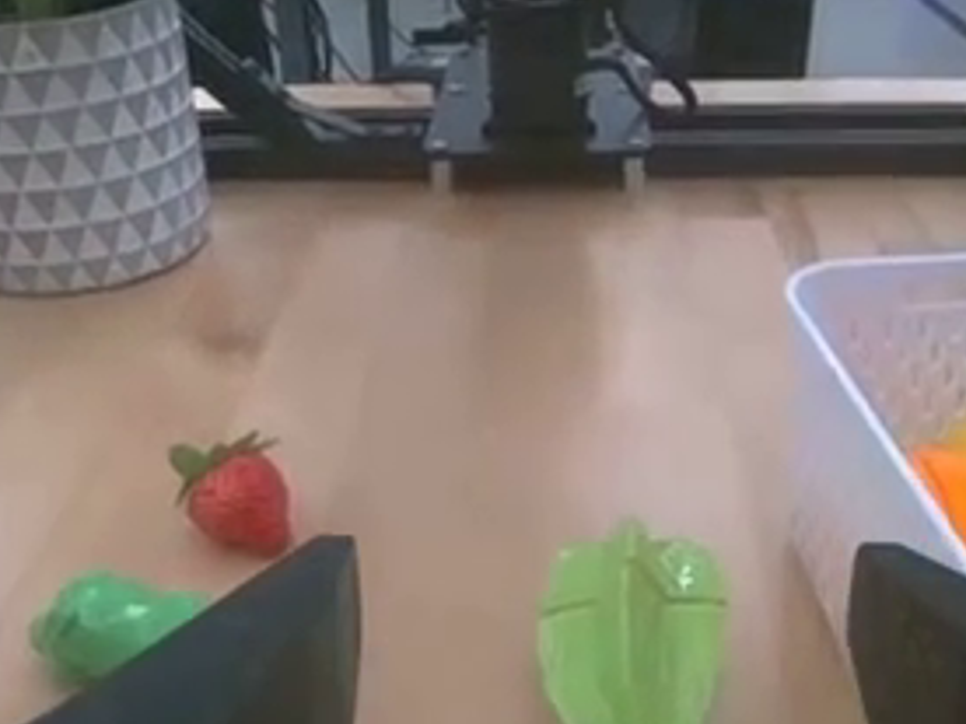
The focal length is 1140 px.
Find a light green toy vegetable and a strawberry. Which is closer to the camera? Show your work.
Light green toy vegetable: at (635, 589), depth ≈ 29.4 cm
Strawberry: at (232, 494), depth ≈ 35.9 cm
Compare the depths: 29.4 < 35.9
Closer: light green toy vegetable
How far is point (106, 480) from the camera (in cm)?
40.7
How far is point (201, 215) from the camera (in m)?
0.57
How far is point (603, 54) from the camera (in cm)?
64.5
